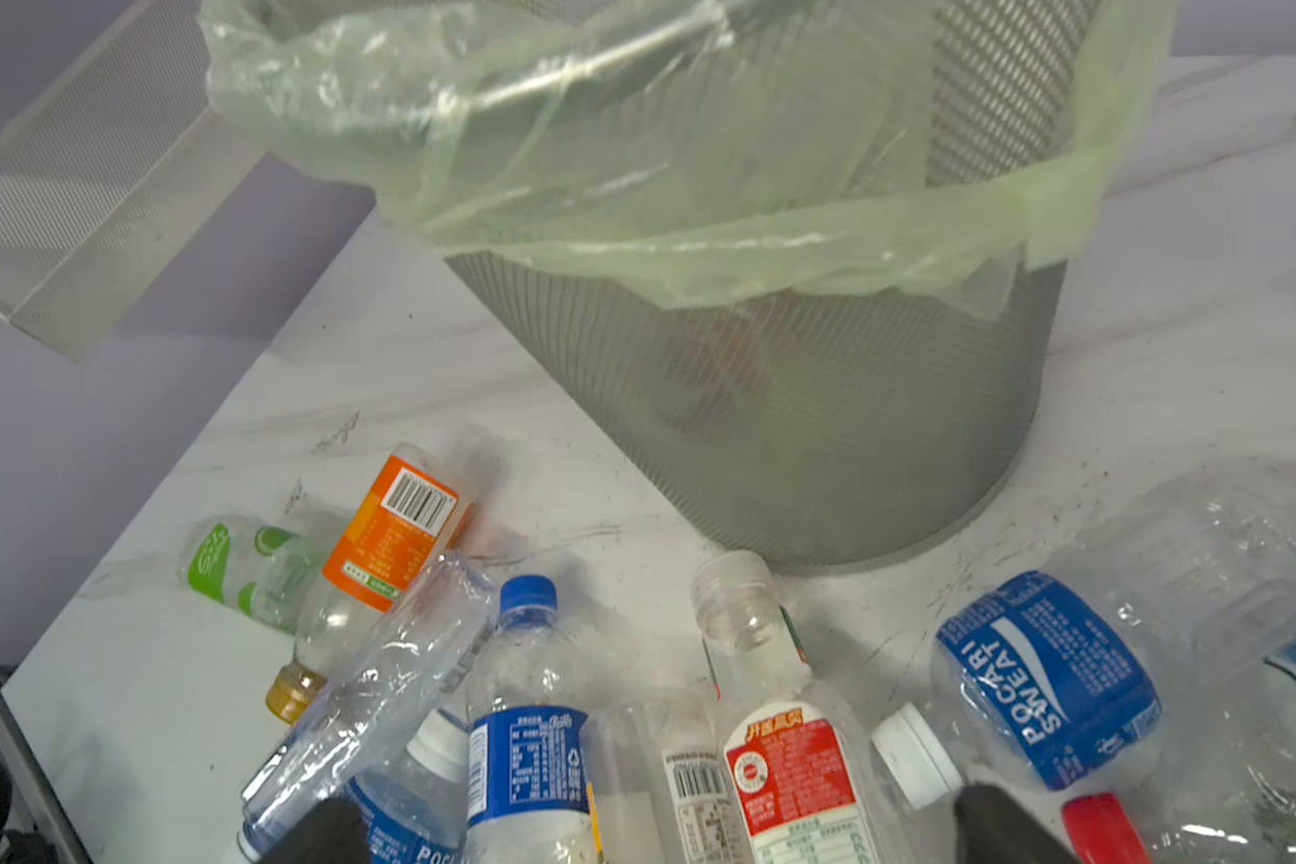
Would the red label at (x=790, y=771) make it through a 2.9 cm-wide passage?
(A) No
(B) Yes
(A)
Need depth of the red label at (x=790, y=771) from the camera.
(A) 25.4 cm
(B) 14.6 cm
(A)
Now find how far the red label at (x=790, y=771) is from the blue Pocari bottle at (x=1092, y=651).
(A) 5.5 cm
(B) 11.1 cm
(C) 1.3 cm
(D) 2.7 cm
(B)
Tell me the distance from the viewpoint to the blue Pocari bottle at (x=1092, y=651).
(A) 193.2 cm
(B) 23.8 cm
(C) 47.8 cm
(D) 96.1 cm
(B)
